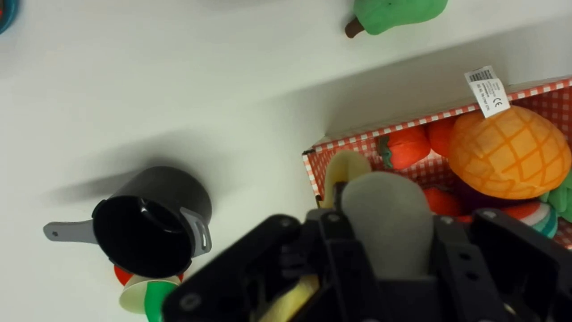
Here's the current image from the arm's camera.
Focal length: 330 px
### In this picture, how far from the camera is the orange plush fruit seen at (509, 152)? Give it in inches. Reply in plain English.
In this image, the depth of the orange plush fruit seen at (509, 152) is roughly 10.7 in.

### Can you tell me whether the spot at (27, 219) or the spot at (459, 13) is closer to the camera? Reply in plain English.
Between the spot at (27, 219) and the spot at (459, 13), the one that comes first in depth is the spot at (459, 13).

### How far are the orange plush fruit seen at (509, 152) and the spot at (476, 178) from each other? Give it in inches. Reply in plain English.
The distance of the orange plush fruit seen at (509, 152) from the spot at (476, 178) is about 1.4 in.

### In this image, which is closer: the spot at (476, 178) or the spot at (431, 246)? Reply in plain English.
Between the spot at (476, 178) and the spot at (431, 246), the one closer to the camera is the spot at (431, 246).

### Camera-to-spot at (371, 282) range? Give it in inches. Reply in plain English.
The camera is separated from the spot at (371, 282) by 3.4 in.

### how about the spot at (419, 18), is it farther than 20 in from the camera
Nope.

